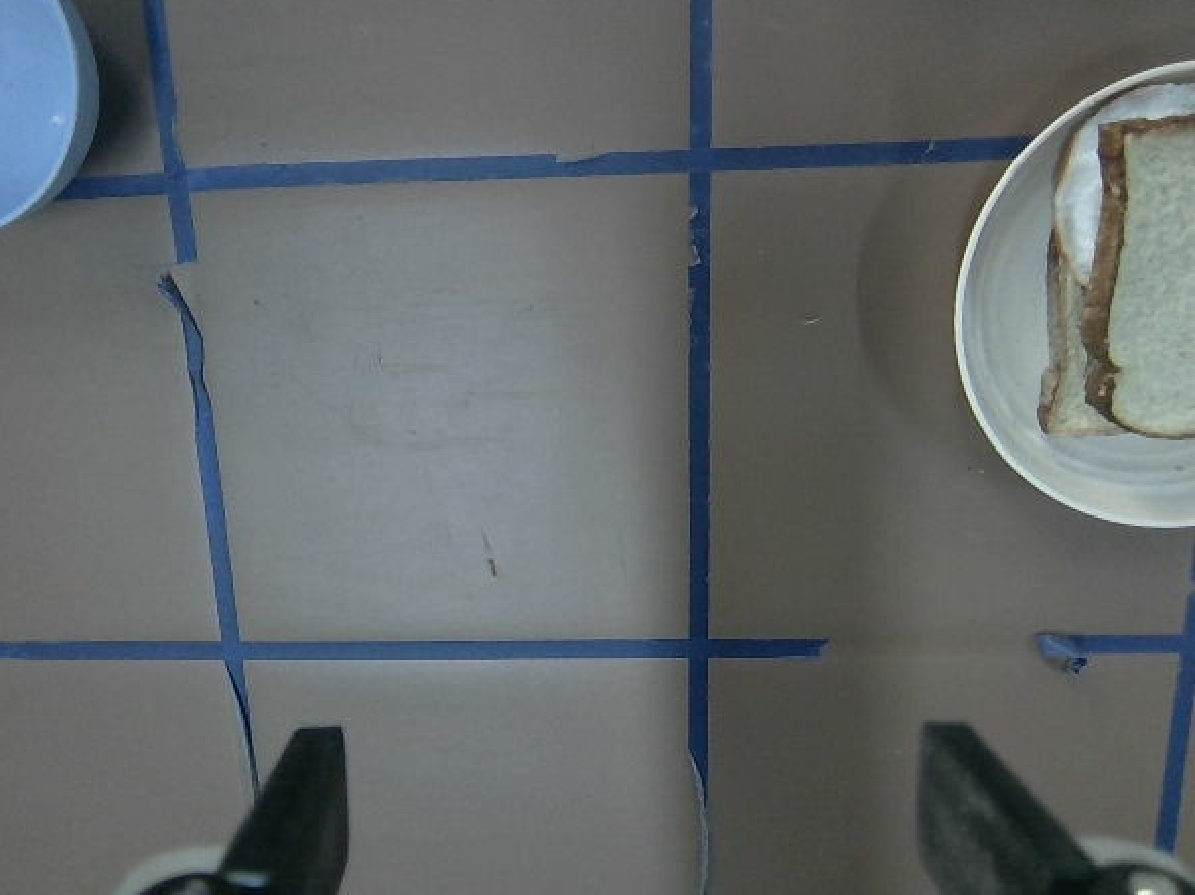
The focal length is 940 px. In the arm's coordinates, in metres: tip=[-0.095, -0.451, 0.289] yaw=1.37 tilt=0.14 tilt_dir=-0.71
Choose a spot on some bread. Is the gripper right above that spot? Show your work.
Bread: at (1139, 315)
Going straight down, the gripper lands at: (617, 391)
Gap right in the image: about 0.215 m
Gap up in the image: about 0.041 m
Image right, in the arm's axes = (cos(yaw), sin(yaw)) = (cos(1.37), sin(1.37)) = (0.199, 0.980)
Image up, in the arm's axes = (-sin(yaw), cos(yaw)) = (-0.980, 0.199)
Move = gap right * image right + gap up * image up = 0.215 * (0.199, 0.980) + 0.041 * (-0.980, 0.199) = (0.003, 0.219) m
New position = tip + move = (-0.095, -0.451) + (0.003, 0.219) = (-0.092, -0.232) m
Distance to move = sqrt(0.003^2 + 0.219^2) = 0.219 m
Lined up (within 0.02 m)? 0.219 >= 0.02, so no
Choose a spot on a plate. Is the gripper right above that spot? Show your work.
Plate: at (1135, 479)
Going straight down, the gripper lands at: (617, 391)
Gap right in the image: about 0.243 m
Gap up in the image: about -0.041 m
Image right, in the arm's axes = (cos(yaw), sin(yaw)) = (cos(1.37), sin(1.37)) = (0.199, 0.980)
Image up, in the arm's axes = (-sin(yaw), cos(yaw)) = (-0.980, 0.199)
Move = gap right * image right + gap up * image up = 0.243 * (0.199, 0.980) + (-0.041) * (-0.980, 0.199) = (0.089, 0.230) m
New position = tip + move = (-0.095, -0.451) + (0.089, 0.230) = (-0.006, -0.221) m
Distance to move = sqrt(0.089^2 + 0.230^2) = 0.247 m
Lined up (within 0.02 m)? 0.247 >= 0.02, so no
